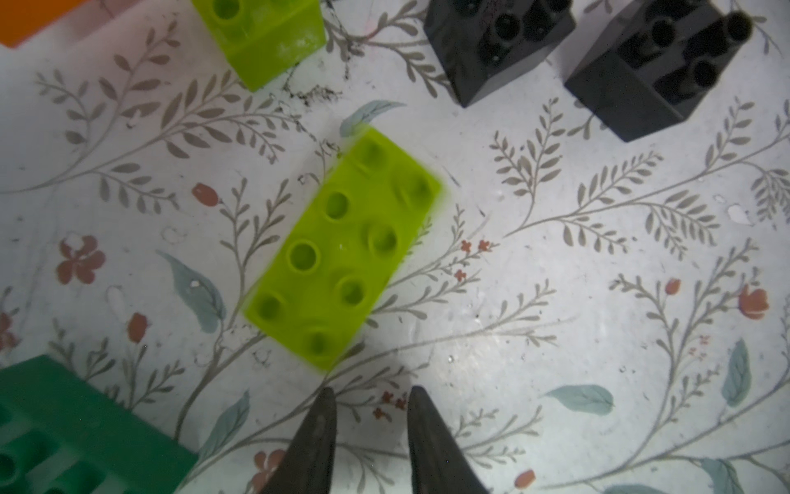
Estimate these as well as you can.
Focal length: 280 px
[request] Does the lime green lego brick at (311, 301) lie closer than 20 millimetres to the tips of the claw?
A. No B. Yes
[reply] A. No
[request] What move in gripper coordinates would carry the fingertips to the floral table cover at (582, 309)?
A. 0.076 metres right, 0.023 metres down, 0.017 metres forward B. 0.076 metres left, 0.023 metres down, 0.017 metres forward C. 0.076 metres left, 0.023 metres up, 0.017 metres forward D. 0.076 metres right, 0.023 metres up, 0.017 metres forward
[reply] D. 0.076 metres right, 0.023 metres up, 0.017 metres forward
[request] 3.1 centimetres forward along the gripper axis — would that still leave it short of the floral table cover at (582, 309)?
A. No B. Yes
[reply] A. No
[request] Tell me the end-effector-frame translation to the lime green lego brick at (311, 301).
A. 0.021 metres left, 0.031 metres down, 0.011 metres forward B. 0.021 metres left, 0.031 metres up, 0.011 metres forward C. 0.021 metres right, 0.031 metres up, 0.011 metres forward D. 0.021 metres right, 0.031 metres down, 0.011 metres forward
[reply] B. 0.021 metres left, 0.031 metres up, 0.011 metres forward
